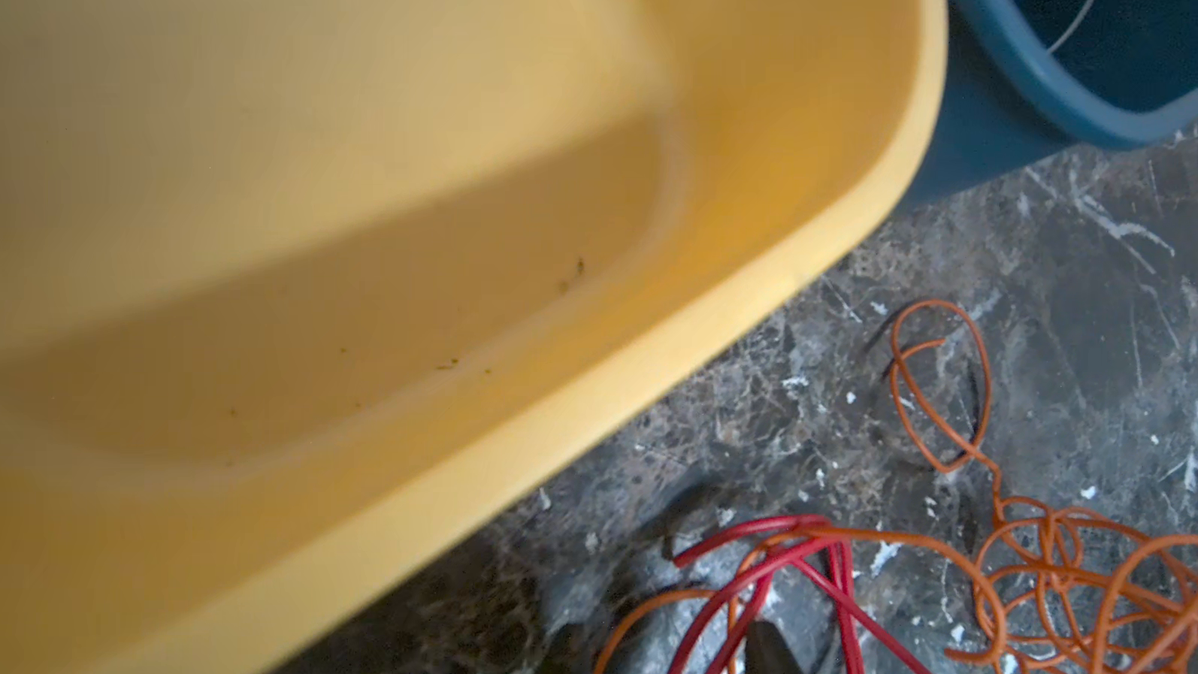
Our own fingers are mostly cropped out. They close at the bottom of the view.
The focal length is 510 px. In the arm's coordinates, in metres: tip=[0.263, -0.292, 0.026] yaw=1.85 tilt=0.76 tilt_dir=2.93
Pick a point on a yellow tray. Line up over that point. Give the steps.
Yellow tray: pixel (385, 188)
Where the gripper would land: (628, 631)
Offset right in the picture ~ -0.053 m
Offset up in the picture ~ 0.083 m
Picture right, in the arm's axes = (cos(yaw), sin(yaw)) = (cos(1.85), sin(1.85)) = (-0.276, 0.961)
Picture up, in the arm's axes = (-sin(yaw), cos(yaw)) = (-0.961, -0.276)
Move = offset right * picture right + offset up * picture up = -0.053 * (-0.276, 0.961) + 0.083 * (-0.961, -0.276) = (-0.065, -0.074) m
Goal = tip + move = (0.263, -0.292) + (-0.065, -0.074) = (0.198, -0.366) m
Distance to move = sqrt((-0.065)**2 + (-0.074)**2) = 0.098 m
Lined up to begin with (within 0.02 m)? 0.098 >= 0.02, so no
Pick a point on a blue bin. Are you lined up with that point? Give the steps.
Blue bin: pixel (1172, 41)
Where the gripper would land: (628, 631)
Offset right in the picture ~ 0.162 m
Offset up in the picture ~ 0.154 m
Picture right, in the arm's axes = (cos(yaw), sin(yaw)) = (cos(1.85), sin(1.85)) = (-0.276, 0.961)
Picture up, in the arm's axes = (-sin(yaw), cos(yaw)) = (-0.961, -0.276)
Move = offset right * picture right + offset up * picture up = 0.162 * (-0.276, 0.961) + 0.154 * (-0.961, -0.276) = (-0.193, 0.113) m
Goal = tip + move = (0.263, -0.292) + (-0.193, 0.113) = (0.070, -0.179) m
Distance to move = sqrt((-0.193)**2 + 0.113**2) = 0.224 m
Lined up (within 0.02 m)? 0.224 >= 0.02, so no
